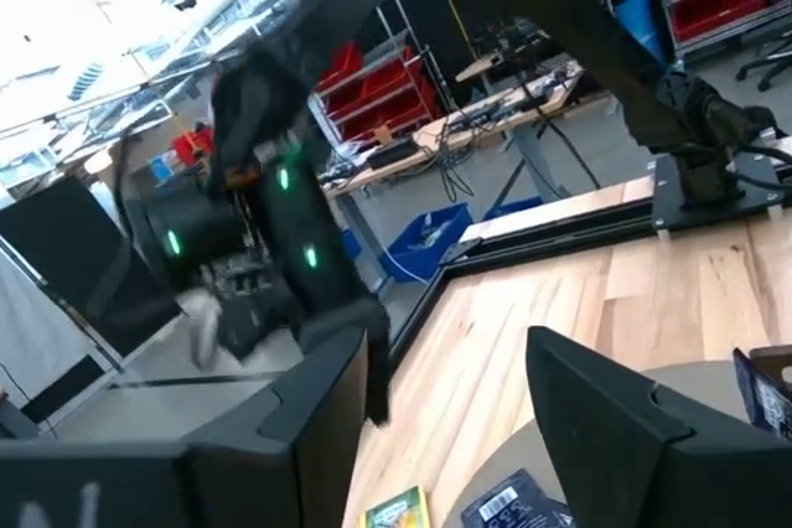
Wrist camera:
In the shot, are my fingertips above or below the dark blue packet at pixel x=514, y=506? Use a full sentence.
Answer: The fingertips appear above the dark blue packet at pixel x=514, y=506 in the shot.
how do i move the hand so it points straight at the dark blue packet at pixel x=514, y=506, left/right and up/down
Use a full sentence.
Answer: The lateral and vertical move bringing the gripper in line with the dark blue packet at pixel x=514, y=506 is 2.8 inches right and 9.1 inches down.
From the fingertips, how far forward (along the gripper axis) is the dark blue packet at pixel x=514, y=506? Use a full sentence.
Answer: Along where the gripper points, the separation between its tips and the dark blue packet at pixel x=514, y=506 is 6.8 inches.
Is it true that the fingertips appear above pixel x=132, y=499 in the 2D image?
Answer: Yes.
